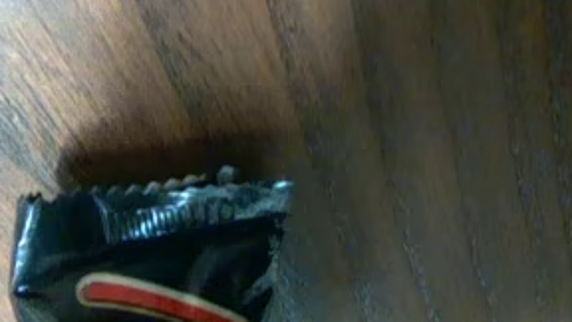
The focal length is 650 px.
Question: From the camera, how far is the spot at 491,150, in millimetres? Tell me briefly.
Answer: Estimated at 88 mm.

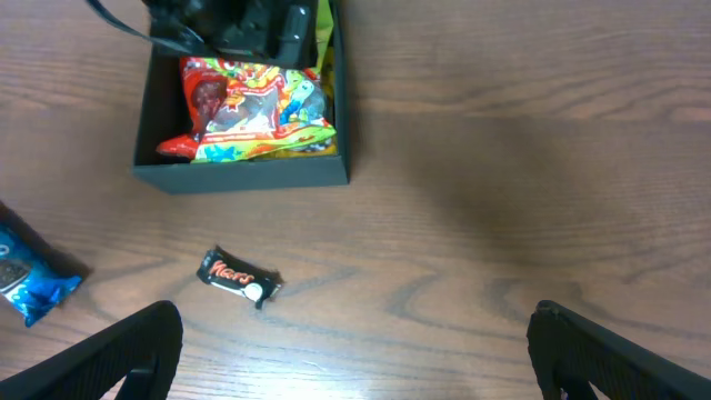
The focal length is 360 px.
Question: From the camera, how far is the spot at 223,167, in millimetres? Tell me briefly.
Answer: Estimated at 333 mm.

